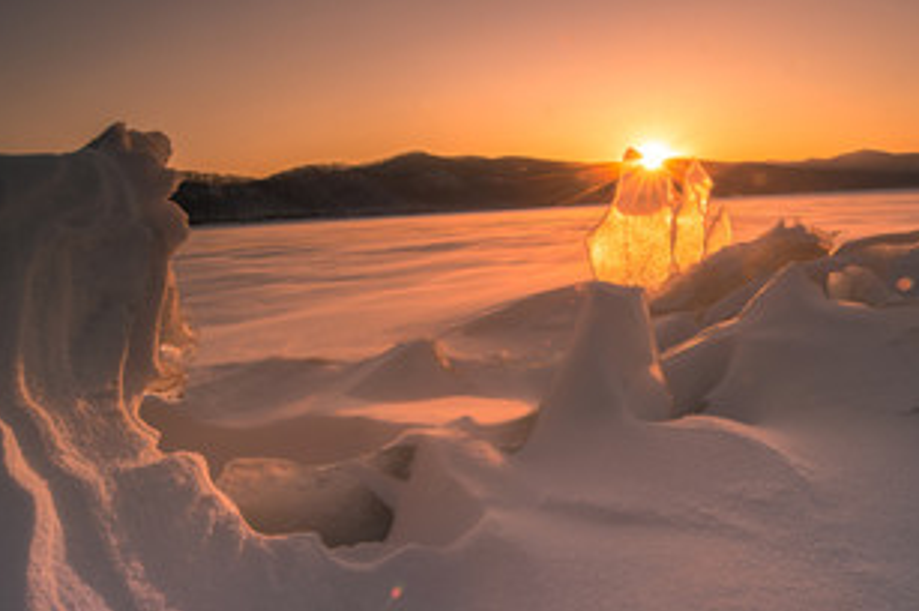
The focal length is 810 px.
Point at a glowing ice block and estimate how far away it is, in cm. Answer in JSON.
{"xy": [657, 226], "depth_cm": 294.7}
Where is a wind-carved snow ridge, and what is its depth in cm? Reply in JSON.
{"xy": [109, 456], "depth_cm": 109.4}
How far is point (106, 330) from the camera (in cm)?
122.4
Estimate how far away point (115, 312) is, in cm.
124.3
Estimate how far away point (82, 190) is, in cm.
122.2
